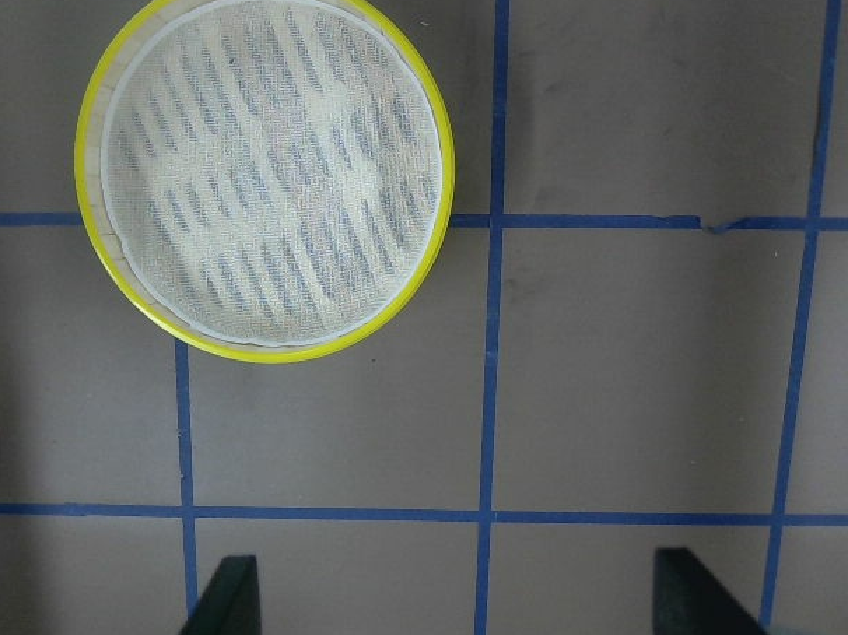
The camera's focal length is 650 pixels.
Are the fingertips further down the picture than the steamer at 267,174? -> yes
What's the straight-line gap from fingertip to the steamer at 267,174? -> 30.4 cm
